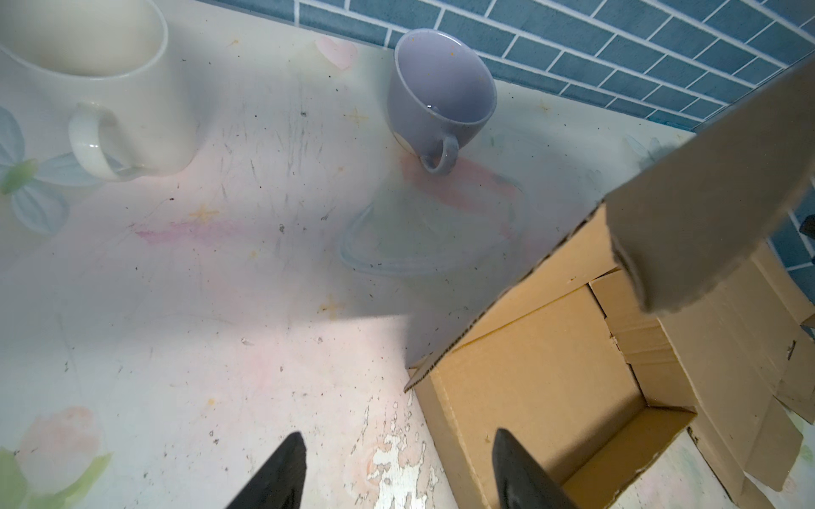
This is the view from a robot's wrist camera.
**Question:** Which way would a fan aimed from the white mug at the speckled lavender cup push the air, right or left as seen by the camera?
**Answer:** right

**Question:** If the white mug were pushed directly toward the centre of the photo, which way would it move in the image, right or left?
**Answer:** right

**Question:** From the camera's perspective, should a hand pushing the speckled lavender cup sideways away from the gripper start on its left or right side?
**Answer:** left

